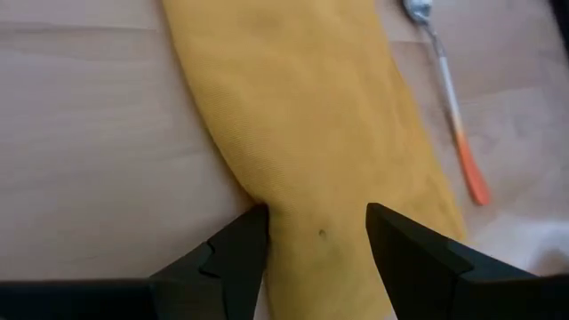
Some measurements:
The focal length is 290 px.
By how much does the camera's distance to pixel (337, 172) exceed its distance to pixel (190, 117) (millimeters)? about 28mm
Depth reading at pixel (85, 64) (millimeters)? about 67mm
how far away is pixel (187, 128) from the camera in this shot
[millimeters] about 75mm
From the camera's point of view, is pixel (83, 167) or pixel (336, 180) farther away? pixel (336, 180)
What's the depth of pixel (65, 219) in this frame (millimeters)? about 63mm
